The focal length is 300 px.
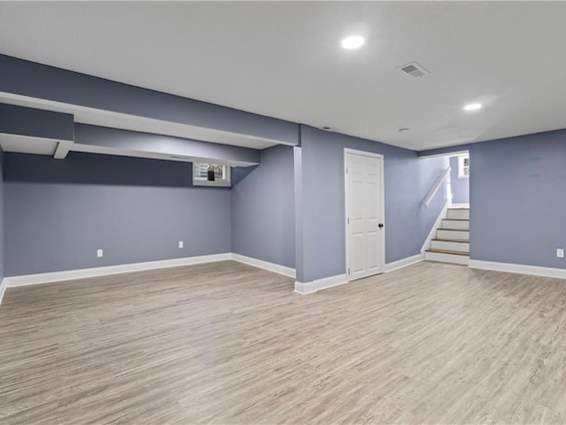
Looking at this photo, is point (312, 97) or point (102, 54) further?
point (312, 97)

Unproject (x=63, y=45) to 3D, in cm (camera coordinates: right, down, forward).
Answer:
(-159, -121, 218)

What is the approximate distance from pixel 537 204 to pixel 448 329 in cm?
359

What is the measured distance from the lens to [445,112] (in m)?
3.81

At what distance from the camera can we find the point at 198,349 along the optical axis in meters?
2.66

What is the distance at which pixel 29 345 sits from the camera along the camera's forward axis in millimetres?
2742

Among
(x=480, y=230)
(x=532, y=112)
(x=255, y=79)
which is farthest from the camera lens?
(x=480, y=230)

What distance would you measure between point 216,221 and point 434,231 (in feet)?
16.7

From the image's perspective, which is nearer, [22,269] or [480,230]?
[22,269]

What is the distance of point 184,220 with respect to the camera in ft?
21.1

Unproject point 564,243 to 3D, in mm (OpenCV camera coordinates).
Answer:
(4471, 498, 4833)

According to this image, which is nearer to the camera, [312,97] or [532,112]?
[312,97]

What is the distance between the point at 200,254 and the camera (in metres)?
6.64

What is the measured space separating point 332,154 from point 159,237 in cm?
383

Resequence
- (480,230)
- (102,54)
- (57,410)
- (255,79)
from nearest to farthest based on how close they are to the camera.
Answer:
(57,410), (102,54), (255,79), (480,230)

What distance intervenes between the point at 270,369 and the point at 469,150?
5.64 metres

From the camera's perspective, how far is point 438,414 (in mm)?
1808

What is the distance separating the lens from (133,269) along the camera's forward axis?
580cm

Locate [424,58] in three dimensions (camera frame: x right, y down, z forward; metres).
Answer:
(1.12, -1.22, 2.41)

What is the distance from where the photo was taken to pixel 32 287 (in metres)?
4.65

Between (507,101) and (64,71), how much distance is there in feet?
14.8

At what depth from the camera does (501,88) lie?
10.0 ft

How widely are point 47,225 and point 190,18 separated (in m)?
4.85
